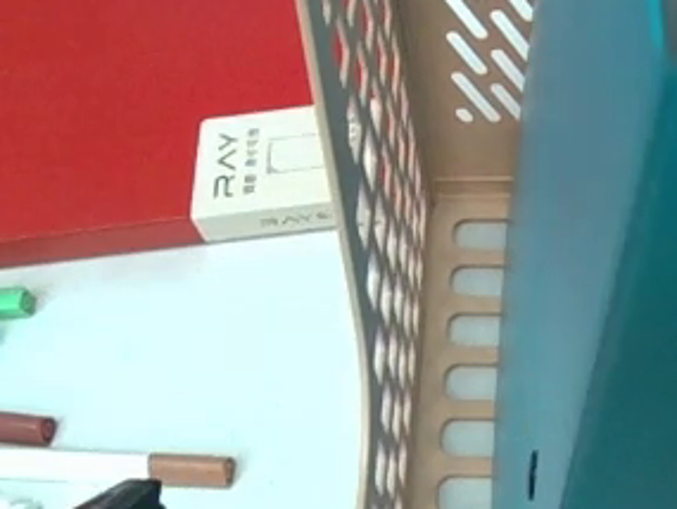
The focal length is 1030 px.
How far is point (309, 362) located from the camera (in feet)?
1.367

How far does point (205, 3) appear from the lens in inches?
21.19

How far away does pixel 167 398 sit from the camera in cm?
42.0

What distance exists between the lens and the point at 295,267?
1.462ft

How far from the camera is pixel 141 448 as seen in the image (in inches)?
16.10

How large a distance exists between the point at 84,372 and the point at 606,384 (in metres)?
0.359

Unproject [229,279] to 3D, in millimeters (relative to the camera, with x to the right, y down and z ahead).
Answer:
(-45, 12, 449)

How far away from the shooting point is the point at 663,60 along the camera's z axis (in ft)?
0.226

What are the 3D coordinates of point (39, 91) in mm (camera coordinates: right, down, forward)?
(-138, -74, 516)

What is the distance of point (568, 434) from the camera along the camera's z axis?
0.117 metres

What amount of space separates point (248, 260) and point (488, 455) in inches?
5.57

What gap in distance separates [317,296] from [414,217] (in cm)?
7.0

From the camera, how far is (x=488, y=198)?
1.424ft

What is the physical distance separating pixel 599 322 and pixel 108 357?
36.3 cm

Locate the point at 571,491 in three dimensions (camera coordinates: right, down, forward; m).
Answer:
(0.029, 0.030, 0.125)

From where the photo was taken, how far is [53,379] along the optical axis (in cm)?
43.7
